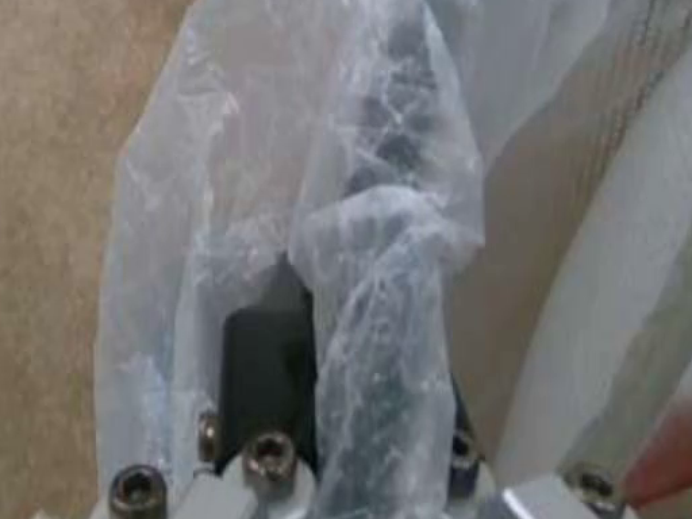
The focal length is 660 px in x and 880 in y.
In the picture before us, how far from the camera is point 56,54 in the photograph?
1.790 ft

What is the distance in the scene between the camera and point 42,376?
41.4cm

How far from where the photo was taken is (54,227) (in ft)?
1.538

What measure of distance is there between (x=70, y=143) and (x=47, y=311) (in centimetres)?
12.1

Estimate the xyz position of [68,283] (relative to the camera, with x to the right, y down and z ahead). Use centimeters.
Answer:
(-20.0, 1.2, 45.1)

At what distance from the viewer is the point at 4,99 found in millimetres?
507

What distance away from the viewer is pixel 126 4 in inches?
23.62

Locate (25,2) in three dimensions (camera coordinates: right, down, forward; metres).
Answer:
(-0.288, -0.174, 0.562)

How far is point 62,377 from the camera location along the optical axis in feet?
1.370

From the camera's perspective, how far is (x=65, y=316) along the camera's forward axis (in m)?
0.438

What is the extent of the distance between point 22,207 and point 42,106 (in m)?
0.082

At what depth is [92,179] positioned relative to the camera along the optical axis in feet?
1.638

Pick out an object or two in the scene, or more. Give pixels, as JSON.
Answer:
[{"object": "white slipper", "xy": [679, 256]}]
